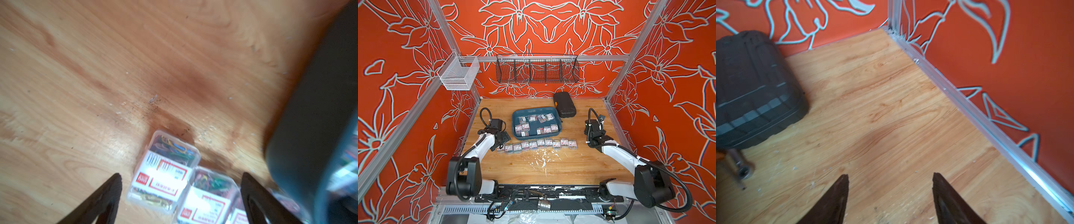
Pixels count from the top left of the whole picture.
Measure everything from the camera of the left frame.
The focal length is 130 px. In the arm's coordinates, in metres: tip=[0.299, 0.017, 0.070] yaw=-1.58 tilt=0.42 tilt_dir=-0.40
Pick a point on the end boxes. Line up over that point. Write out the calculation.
End boxes: pixel (164, 170)
Where the gripper would land: (177, 163)
Offset right in the picture ≈ -0.012 m
Offset up in the picture ≈ -0.006 m
Picture right, in the arm's axes = (cos(yaw), sin(yaw)) = (cos(-1.58), sin(-1.58)) = (-0.009, -1.000)
Picture up, in the arm's axes = (-sin(yaw), cos(yaw)) = (1.000, -0.009)
Move = offset right * picture right + offset up * picture up = -0.012 * (-0.009, -1.000) + (-0.006) * (1.000, -0.009) = (-0.006, 0.012) m
New position = tip + move = (0.299, 0.017) + (-0.006, 0.012) = (0.293, 0.029) m
Length of the move = sqrt((-0.006)^2 + 0.012^2) = 0.013 m
Lined up to begin with (within 0.02 m)? 0.013 < 0.02, so yes
